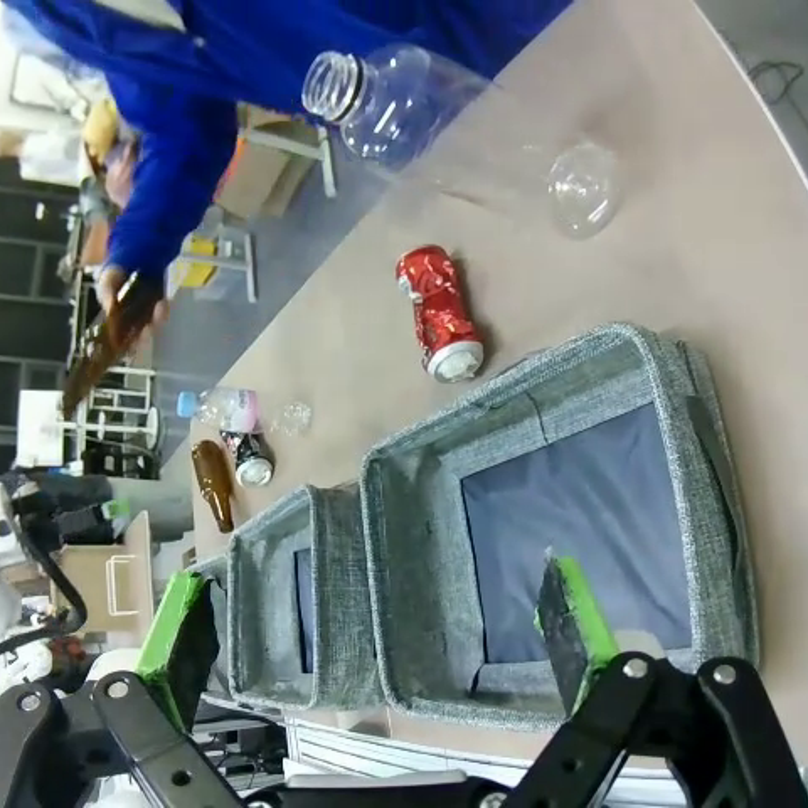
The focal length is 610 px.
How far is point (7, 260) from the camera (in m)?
5.28
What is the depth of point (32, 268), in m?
5.41
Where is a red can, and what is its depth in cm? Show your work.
Position in the image: (441, 310)
Edges: (415, 322), (468, 305)
Apparent size = sqrt((468 - 415)^2 + (322 - 305)^2) = 56 px
True size: about 4.9 cm
Distance from the camera = focal length * true size / apparent size = 610 * 4.9 / 56 = 53.4 cm
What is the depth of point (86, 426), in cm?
459.4
